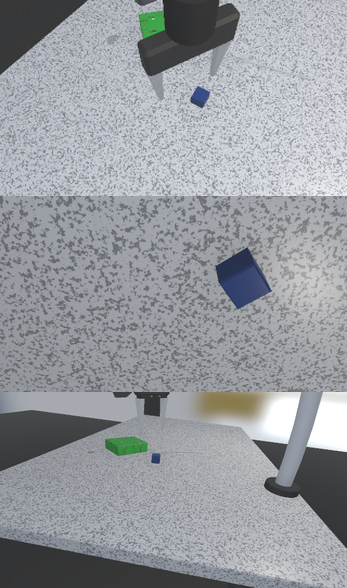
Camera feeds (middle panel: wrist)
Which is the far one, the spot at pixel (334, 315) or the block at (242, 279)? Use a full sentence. Between the spot at pixel (334, 315) and the block at (242, 279), the greater distance from the camera belongs to the spot at pixel (334, 315).
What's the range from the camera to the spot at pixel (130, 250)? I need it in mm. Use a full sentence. The spot at pixel (130, 250) lies at roughly 204 millimetres from the camera.
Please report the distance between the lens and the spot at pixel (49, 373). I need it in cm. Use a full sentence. Along the camera's viewing axis, the spot at pixel (49, 373) is 27.4 centimetres out.
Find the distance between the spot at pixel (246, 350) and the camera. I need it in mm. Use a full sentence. The z-distance from the camera to the spot at pixel (246, 350) is 253 millimetres.
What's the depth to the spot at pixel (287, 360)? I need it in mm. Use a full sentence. Along the camera's viewing axis, the spot at pixel (287, 360) is 258 millimetres out.
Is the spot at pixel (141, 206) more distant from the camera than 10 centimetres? Yes.
